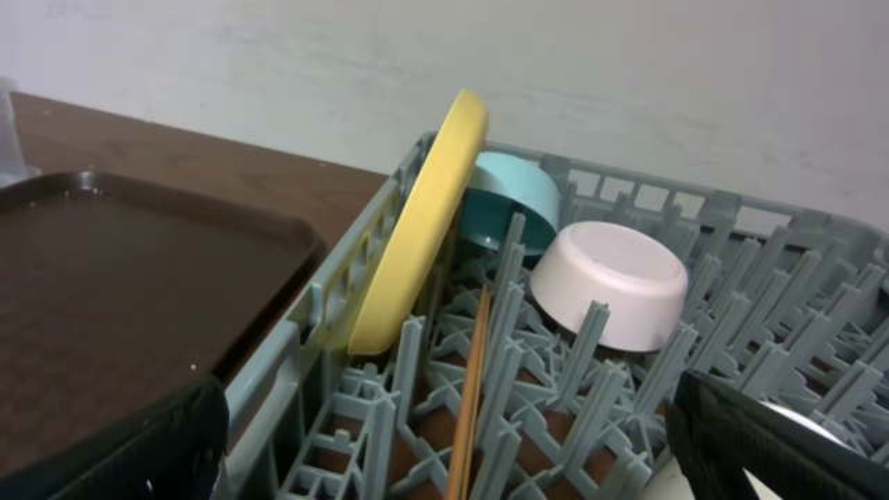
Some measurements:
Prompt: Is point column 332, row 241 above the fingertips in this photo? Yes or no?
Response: Yes

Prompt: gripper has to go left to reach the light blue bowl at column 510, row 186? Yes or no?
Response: No

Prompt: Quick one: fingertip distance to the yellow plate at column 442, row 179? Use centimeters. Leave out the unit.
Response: 16

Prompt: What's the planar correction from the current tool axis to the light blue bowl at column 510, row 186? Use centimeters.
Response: right by 5, then down by 3

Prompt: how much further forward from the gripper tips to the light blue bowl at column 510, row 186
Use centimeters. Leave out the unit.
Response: 27

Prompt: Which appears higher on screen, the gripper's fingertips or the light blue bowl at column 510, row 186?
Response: The light blue bowl at column 510, row 186

